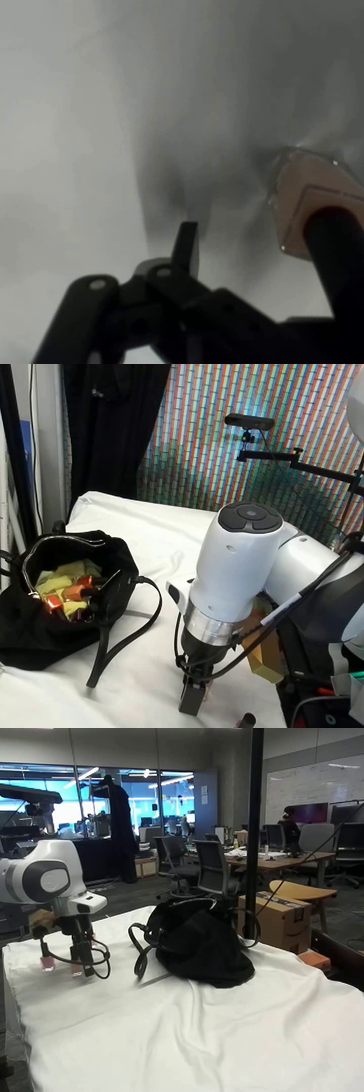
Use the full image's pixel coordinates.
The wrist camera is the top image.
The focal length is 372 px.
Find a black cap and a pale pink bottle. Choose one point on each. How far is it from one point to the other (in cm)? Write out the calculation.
Black cap: at (353, 272), depth ≈ 9.4 cm
Pale pink bottle: at (308, 174), depth ≈ 13.0 cm
Gap in the image plane ≈ 2.6 cm
Depth gap = 13.0 − 9.4 = 3.6 cm
Distance = √(gap in the image plane² + depth gap²) = √(2.6² + 3.6²) = 4.4 cm
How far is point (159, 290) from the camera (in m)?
0.107
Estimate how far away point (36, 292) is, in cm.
18.6
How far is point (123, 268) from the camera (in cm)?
18.0
